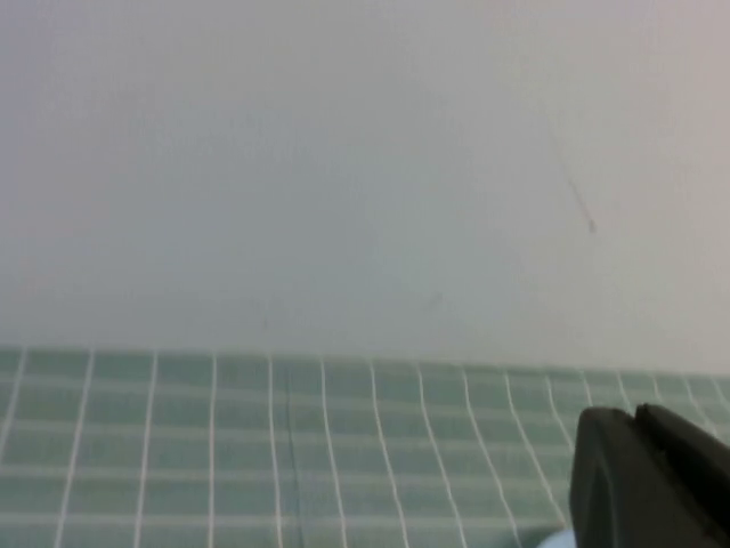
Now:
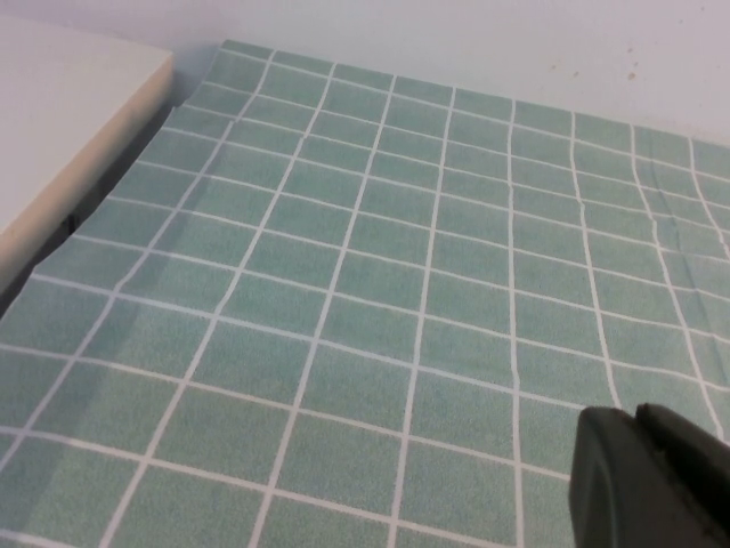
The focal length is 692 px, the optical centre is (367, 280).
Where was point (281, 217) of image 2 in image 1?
out of view
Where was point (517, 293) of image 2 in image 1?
out of view
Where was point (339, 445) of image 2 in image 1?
out of view
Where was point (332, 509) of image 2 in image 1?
out of view
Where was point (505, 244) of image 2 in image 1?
out of view
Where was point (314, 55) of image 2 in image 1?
out of view
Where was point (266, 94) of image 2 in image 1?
out of view
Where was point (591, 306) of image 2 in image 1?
out of view
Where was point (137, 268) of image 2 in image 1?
out of view
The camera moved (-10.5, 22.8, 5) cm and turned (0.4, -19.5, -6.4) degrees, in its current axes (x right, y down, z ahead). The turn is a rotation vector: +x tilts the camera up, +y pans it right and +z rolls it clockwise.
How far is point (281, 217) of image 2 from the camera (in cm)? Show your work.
Same point in image 1: out of view, so can't triangulate
Depth ≈ 44.3 cm
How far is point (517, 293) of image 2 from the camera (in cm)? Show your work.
Same point in image 1: out of view, so can't triangulate
Depth ≈ 42.7 cm
